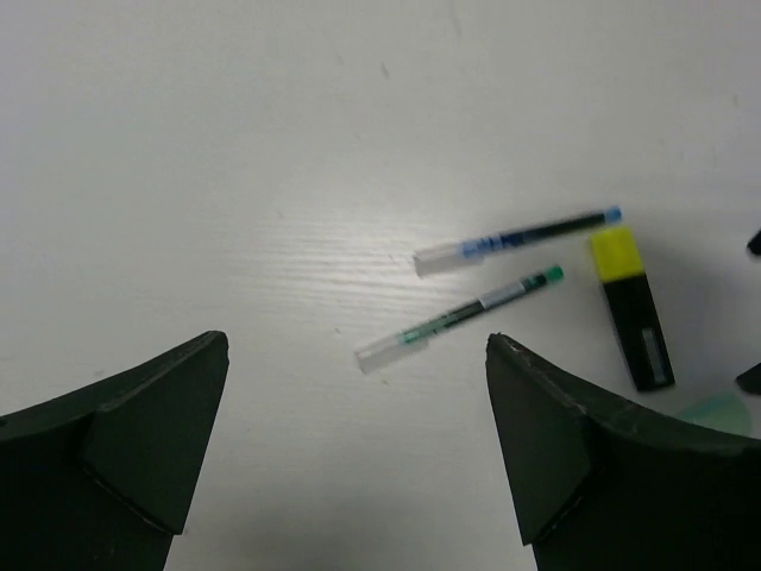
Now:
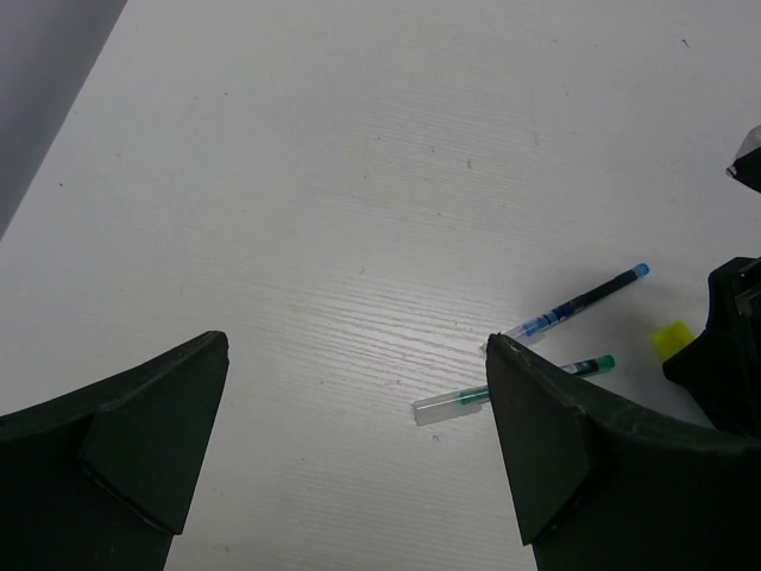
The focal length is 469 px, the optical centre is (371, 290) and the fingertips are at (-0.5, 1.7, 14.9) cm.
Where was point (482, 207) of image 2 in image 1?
[405, 122]
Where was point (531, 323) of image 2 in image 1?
[471, 245]
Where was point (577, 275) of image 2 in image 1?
[517, 191]
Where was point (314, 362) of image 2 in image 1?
[243, 323]
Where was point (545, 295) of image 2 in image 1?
[484, 213]
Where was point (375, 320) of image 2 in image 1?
[302, 268]
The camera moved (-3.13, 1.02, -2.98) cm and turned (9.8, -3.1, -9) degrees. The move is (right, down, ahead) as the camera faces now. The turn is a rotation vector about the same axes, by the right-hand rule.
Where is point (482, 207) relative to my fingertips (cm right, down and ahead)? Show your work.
Same point in image 1: (405, 122)
Lens distortion: small
Without the rotation = (405, 122) rotated by (-9.8, 3.1, 9) degrees = (447, 216)
Shift in x = 447 - 482 = -35 px
Pixels from centre = 447 - 371 = 76 px
Depth = (focal length · move right - pixels from centre · move ahead) / shift = (469 · (-3.13) - 76 · (-2.98)) / (-35) = (-1467.97 - (-226.48)) / (-35) = -1241.49 / (-35) = 35.5 cm
Right of the camera = (x - centre x) · depth / focal length = (482 - 371) · 35.5 / 469 = 8.4 cm
Down from the camera = (y - centre y) · depth / focal length = (207 - 290) · 35.5 / 469 = -6.3 cm
From the fingertips = (right, down, depth) - fingertips = (8.4, -6.3, 35.5) - (-0.5, 1.7, 14.9) = (8.9, -8.0, 20.6) cm
Between the fingers? no
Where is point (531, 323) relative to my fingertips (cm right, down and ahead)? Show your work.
Same point in image 1: (471, 245)
Lens distortion: small
Without the rotation = (471, 245) rotated by (-9.8, 3.1, 9) degrees = (498, 344)
Shift in x = 498 - 531 = -33 px
Pixels from centre = 498 - 371 = 127 px
Depth = (focal length · move right - pixels from centre · move ahead) / shift = (469 · (-3.13) - 127 · (-2.98)) / (-33) = (-1467.97 - (-378.46)) / (-33) = -1089.51 / (-33) = 33.0 cm
Right of the camera = (x - centre x) · depth / focal length = (531 - 371) · 33.0 / 469 = 11.3 cm
Down from the camera = (y - centre y) · depth / focal length = (323 - 290) · 33.0 / 469 = 2.3 cm
From the fingertips = (right, down, depth) - fingertips = (11.3, 2.3, 33.0) - (-0.5, 1.7, 14.9) = (11.8, 0.6, 18.1) cm
Between the fingers? no
